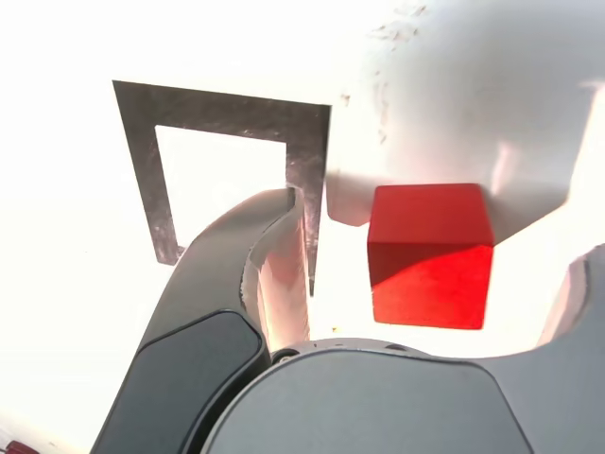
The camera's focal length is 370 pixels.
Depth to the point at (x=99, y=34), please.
14.8cm
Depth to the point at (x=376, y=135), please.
14.2cm
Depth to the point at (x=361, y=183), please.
15.6cm
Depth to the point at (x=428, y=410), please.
5.2cm
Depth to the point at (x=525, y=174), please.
13.6cm
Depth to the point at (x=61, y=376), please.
35.8cm
